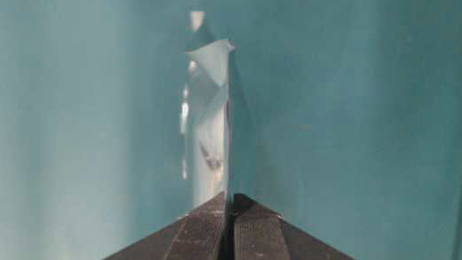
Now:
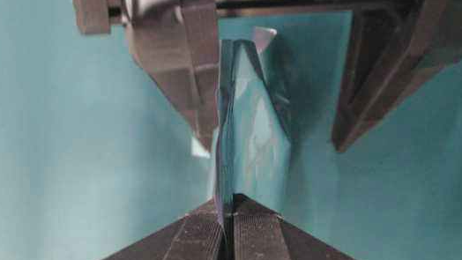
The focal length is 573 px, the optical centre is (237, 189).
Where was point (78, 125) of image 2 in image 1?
[80, 119]
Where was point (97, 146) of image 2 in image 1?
[98, 138]
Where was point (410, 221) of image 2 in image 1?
[392, 195]
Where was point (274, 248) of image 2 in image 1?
on the gripper
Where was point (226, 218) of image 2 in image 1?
on the gripper
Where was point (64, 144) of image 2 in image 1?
[68, 138]
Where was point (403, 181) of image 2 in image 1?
[383, 157]
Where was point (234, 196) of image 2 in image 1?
on the gripper
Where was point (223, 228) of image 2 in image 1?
on the gripper
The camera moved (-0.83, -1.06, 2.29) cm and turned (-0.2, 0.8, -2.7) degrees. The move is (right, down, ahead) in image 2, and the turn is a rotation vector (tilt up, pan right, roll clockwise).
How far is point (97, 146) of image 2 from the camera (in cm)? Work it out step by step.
Match in image 1: (98, 138)
Lens distortion: small
Without the rotation = (98, 138) rotated by (0.2, -0.8, 2.7) degrees = (92, 129)
Disparity in y = 129 − 146 = -17 px
Pixels from centre = 129 − 189 = -60 px
Depth = (focal length × move down − pixels from centre × move ahead) / disparity = (573 × (-1.06) − (-60) × 2.29) / (-17) = (-607.38 − (-137.4)) / (-17) = -469.98 / (-17) = 27.6 cm
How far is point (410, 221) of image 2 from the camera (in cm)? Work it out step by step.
Match in image 1: (392, 195)
Lens distortion: small
Without the rotation = (392, 195) rotated by (0.2, -0.8, 2.7) degrees = (383, 200)
Disparity in x = 383 − 410 = -27 px
Pixels from centre = 383 − 237 = 146 px
Depth = (focal length × move right − pixels from centre × move ahead) / disparity = (573 × (-0.83) − 146 × 2.29) / (-27) = (-475.59 − 334.34) / (-27) = -809.93 / (-27) = 30.0 cm
